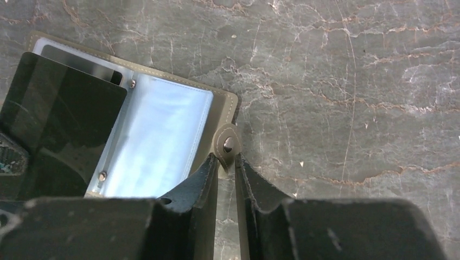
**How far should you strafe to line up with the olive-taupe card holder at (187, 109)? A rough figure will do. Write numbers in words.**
Twenty-eight millimetres left

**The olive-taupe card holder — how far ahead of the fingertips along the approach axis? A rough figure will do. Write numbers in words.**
Thirty-five millimetres

